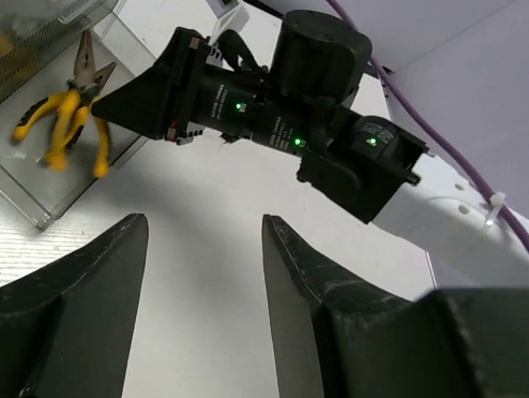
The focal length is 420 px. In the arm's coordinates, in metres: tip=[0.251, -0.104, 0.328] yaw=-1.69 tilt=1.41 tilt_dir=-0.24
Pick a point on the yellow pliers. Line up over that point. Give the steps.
Yellow pliers: at (72, 103)
Where the gripper would land: (8, 329)
Offset right in the picture ≈ 0.007 m
Offset up in the picture ≈ 0.234 m
Picture right, in the arm's axes = (cos(yaw), sin(yaw)) = (cos(-1.69), sin(-1.69)) = (-0.119, -0.993)
Picture up, in the arm's axes = (-sin(yaw), cos(yaw)) = (0.993, -0.119)
Move = offset right × picture right + offset up × picture up = 0.007 × (-0.119, -0.993) + 0.234 × (0.993, -0.119) = (0.232, -0.035) m
Target = tip + move = (0.251, -0.104) + (0.232, -0.035) = (0.483, -0.139) m
Length of the move = √(0.232² + (-0.035)²) = 0.235 m
Lined up before moving (within 0.02 m)? 0.235 ≥ 0.02, so no
